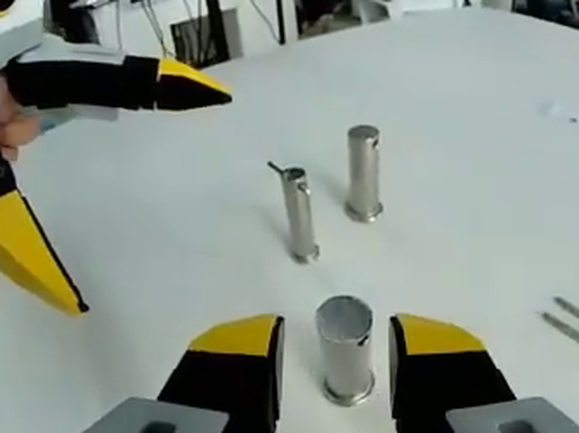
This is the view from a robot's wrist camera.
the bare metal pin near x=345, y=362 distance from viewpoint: 13 cm
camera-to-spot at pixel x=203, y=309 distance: 21 cm
